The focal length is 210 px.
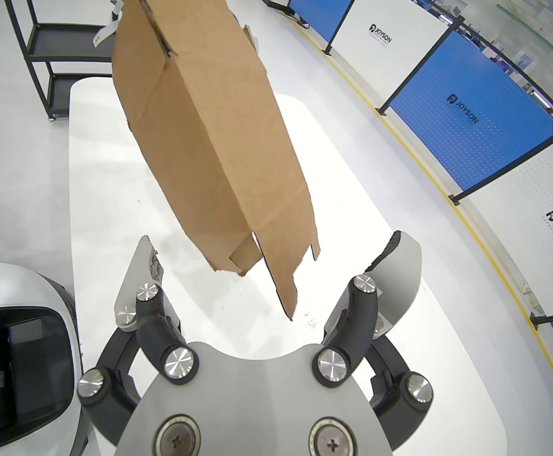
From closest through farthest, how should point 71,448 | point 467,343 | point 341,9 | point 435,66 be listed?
point 71,448
point 467,343
point 435,66
point 341,9

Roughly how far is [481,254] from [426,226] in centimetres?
77.3

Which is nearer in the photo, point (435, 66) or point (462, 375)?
point (462, 375)

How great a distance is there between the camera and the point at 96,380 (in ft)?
0.221

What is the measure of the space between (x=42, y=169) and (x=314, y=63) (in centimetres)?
314.1

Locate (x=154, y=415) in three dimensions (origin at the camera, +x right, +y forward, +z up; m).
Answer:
(-0.026, 0.052, -0.047)

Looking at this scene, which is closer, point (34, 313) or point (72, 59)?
point (34, 313)

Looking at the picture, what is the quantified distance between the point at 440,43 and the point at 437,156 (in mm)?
1213

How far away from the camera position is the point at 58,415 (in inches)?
16.53

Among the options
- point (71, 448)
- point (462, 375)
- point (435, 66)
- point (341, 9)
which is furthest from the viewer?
point (341, 9)

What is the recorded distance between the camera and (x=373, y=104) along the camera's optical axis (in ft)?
8.709

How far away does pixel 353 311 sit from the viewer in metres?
0.074

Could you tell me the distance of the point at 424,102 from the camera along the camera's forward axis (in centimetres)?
224.5

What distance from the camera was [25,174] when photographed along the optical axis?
2.918 ft

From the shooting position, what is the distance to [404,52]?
7.383ft

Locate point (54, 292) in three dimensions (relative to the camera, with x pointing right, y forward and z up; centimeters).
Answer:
(-49.2, 49.4, -15.2)

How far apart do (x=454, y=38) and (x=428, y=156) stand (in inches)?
48.38

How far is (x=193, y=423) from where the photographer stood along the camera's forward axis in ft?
0.165

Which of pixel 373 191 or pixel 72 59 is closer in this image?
pixel 72 59

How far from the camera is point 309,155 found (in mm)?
516

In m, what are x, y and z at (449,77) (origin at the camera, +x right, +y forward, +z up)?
(2.047, 1.968, 1.620)

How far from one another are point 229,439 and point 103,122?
47.4 centimetres

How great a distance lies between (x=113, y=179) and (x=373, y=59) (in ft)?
11.799
